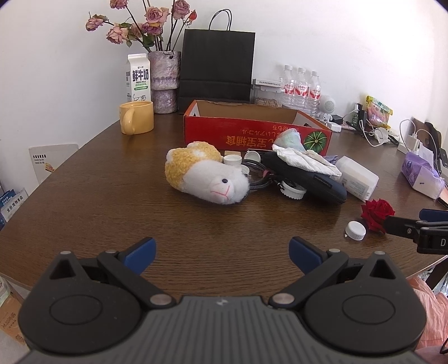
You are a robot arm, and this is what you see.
Input: With the gripper at the image centre, which of its sides is more likely to bump the yellow mug, left or right?
A: right
B: left
Output: B
Input: To drag the yellow mug toward the middle of the image, which side of it do you hold, right or left?
A: left
B: right
Output: B
